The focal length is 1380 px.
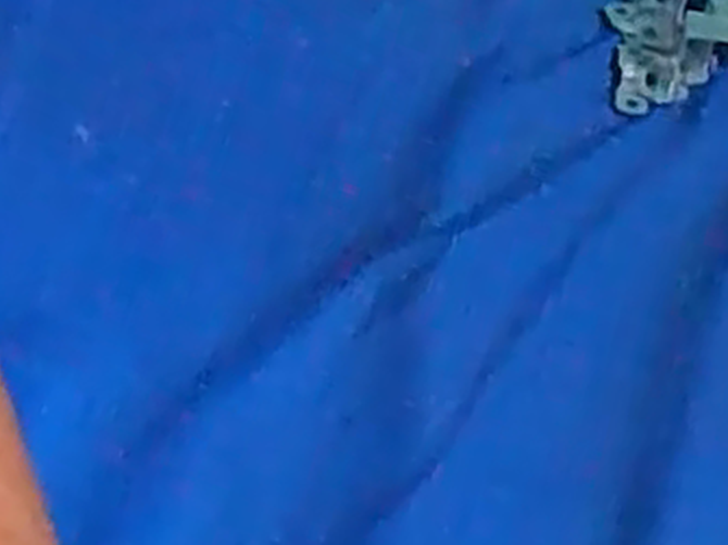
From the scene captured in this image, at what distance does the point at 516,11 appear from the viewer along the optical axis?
0.531 meters

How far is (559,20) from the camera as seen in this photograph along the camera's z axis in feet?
1.692

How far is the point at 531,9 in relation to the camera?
526 millimetres

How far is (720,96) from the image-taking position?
0.468m

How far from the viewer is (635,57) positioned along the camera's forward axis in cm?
48.1

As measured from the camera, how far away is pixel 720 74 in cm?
47.2

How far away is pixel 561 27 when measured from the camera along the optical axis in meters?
0.514

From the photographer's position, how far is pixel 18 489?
30.6 centimetres
